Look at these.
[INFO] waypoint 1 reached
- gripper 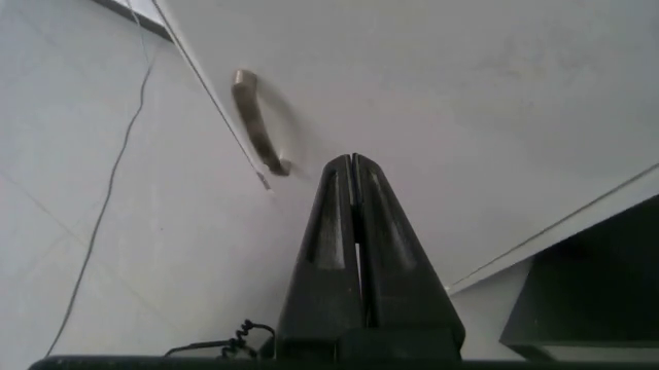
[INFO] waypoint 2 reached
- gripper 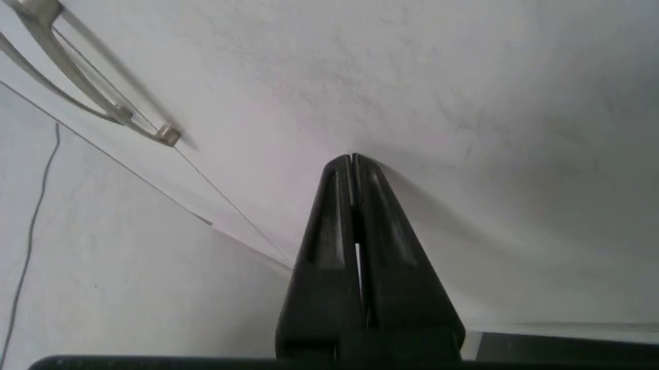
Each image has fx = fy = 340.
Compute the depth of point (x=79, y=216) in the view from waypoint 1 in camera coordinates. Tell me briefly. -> Point (x=79, y=216) in the view from waypoint 1 lies at roughly 1.067 m from the camera.
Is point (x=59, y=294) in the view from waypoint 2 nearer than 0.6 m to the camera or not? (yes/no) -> no
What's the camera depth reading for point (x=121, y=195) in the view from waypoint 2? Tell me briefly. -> Measured from the camera, point (x=121, y=195) in the view from waypoint 2 is 0.929 m away.
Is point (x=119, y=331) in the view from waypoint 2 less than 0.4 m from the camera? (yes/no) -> no
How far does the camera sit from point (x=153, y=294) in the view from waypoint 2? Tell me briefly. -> The depth of point (x=153, y=294) in the view from waypoint 2 is 0.855 m.
